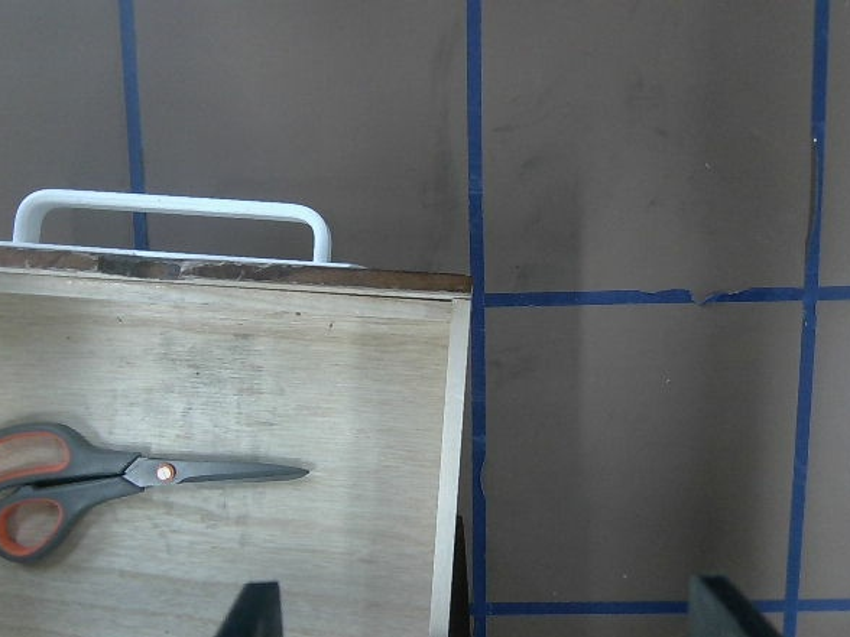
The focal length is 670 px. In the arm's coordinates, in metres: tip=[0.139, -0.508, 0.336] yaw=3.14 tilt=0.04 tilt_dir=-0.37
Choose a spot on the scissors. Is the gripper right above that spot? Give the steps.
Scissors: pixel (62, 475)
Where the gripper would land: (466, 390)
Offset right in the image ≈ -0.225 m
Offset up in the image ≈ -0.025 m
Image right, in the arm's axes = (cos(yaw), sin(yaw)) = (cos(3.14), sin(3.14)) = (-1.000, 0.002)
Image up, in the arm's axes = (-sin(yaw), cos(yaw)) = (-0.002, -1.000)
Move = offset right * image right + offset up * image up = -0.225 * (-1.000, 0.002) + (-0.025) * (-0.002, -1.000) = (0.225, 0.025) m
New position = tip + move = (0.139, -0.508) + (0.225, 0.025) = (0.364, -0.483) m
Length of the move = sqrt(0.225^2 + 0.025^2) = 0.226 m
Lined up (within 0.02 m)? 0.226 >= 0.02, so no
